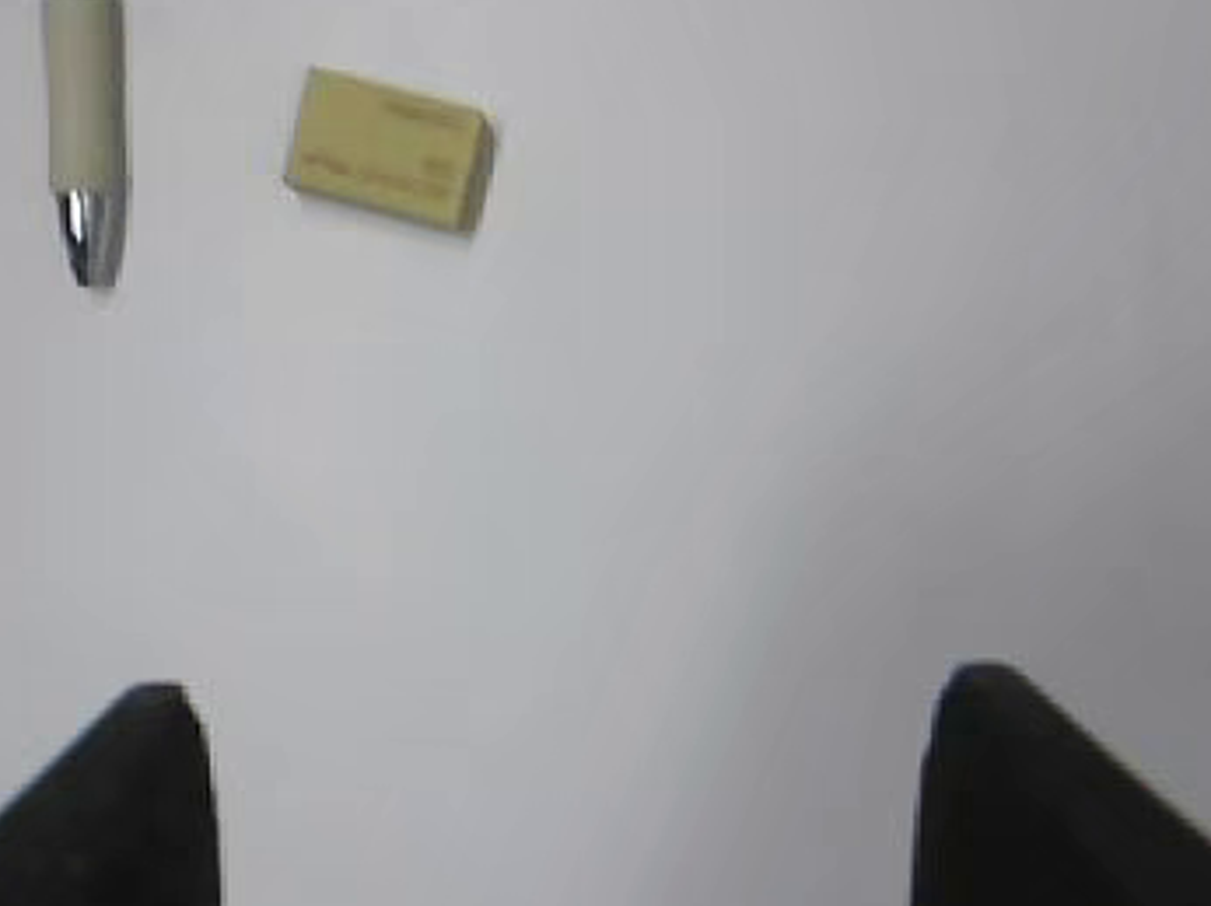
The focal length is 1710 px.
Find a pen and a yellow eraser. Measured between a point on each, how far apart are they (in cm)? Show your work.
Pen: at (78, 22), depth ≈ 30.1 cm
Yellow eraser: at (376, 145), depth ≈ 29.7 cm
Difference across the image ≈ 5.7 cm
Depth difference = 30.1 − 29.7 = 0.4 cm
Total distance = √(difference across the image² + depth difference²) = √(5.7² + 0.4²) = 5.7 cm
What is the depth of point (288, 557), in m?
0.308
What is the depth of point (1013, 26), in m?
0.303
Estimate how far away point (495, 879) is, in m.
0.307
